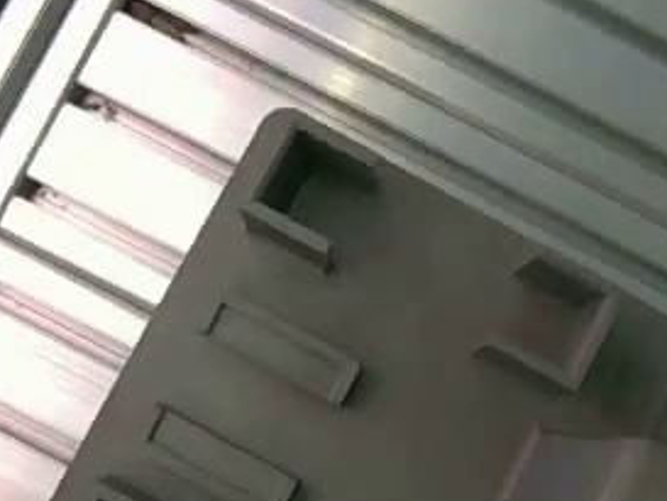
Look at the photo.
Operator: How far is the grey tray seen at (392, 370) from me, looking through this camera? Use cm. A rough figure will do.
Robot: Looks like 35 cm.
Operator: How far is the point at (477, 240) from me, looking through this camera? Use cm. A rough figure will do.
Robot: Looks like 36 cm.
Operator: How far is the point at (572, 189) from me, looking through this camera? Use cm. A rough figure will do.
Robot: Looks like 37 cm.
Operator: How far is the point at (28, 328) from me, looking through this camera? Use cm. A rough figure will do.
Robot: Looks like 36 cm.
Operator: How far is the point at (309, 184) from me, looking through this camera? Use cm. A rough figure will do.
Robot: Looks like 36 cm.
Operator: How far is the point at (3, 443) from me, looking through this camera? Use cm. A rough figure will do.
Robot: Looks like 35 cm.
